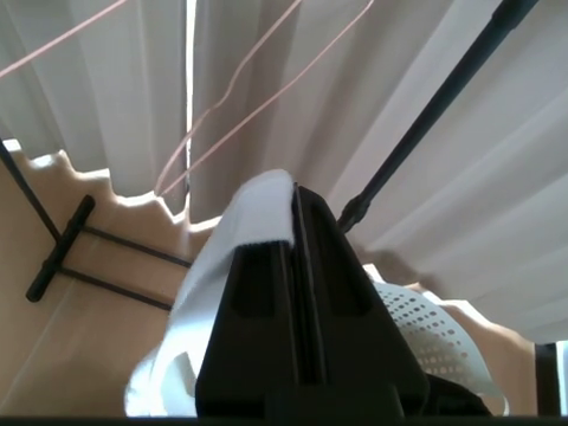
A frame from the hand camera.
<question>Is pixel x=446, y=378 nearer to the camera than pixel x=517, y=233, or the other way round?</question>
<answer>pixel x=517, y=233</answer>
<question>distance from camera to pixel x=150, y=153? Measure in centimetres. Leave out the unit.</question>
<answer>120.3</answer>
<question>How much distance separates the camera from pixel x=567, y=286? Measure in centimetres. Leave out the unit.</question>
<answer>114.6</answer>
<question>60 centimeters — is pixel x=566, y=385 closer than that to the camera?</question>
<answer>no</answer>
